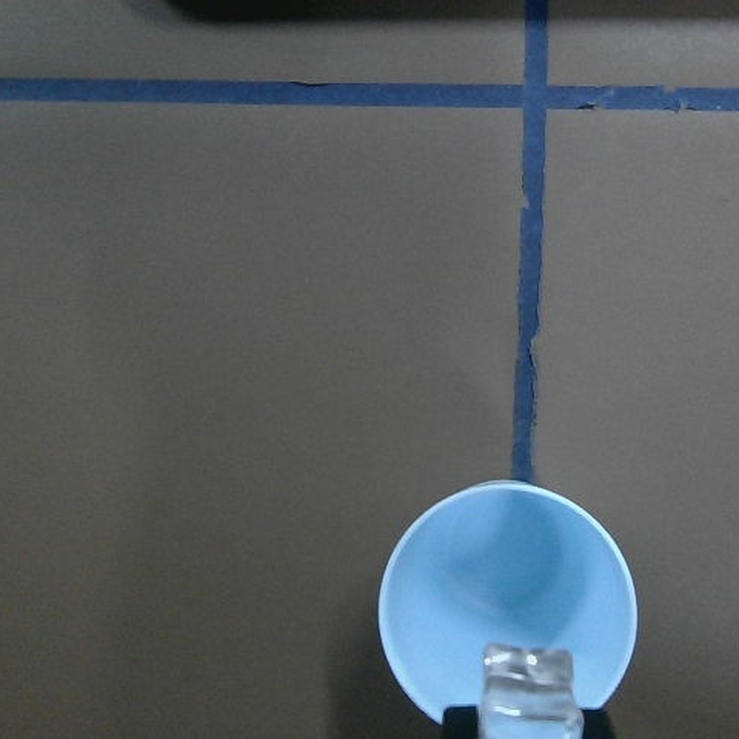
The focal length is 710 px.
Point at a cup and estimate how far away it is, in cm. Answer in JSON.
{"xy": [505, 562], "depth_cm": 28.8}
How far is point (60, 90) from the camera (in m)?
0.306
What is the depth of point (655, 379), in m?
0.295
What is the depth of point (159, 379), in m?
0.302
